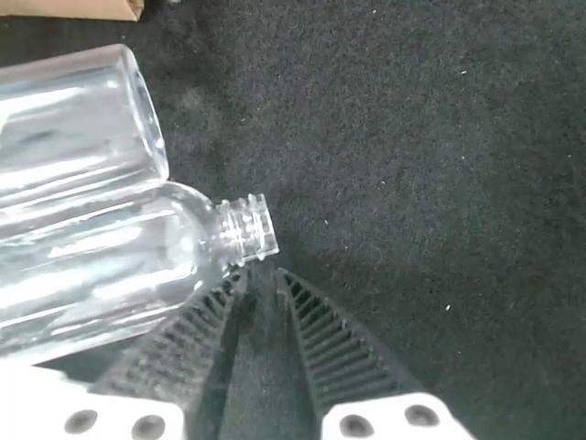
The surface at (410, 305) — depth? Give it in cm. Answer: About 14.1 centimeters.
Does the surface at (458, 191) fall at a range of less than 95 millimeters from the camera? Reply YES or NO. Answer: NO
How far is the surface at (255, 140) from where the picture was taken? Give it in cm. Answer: Around 15.0 centimeters.
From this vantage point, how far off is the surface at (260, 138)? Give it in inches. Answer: 5.9 inches, roughly.
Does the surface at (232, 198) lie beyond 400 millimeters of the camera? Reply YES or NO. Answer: NO
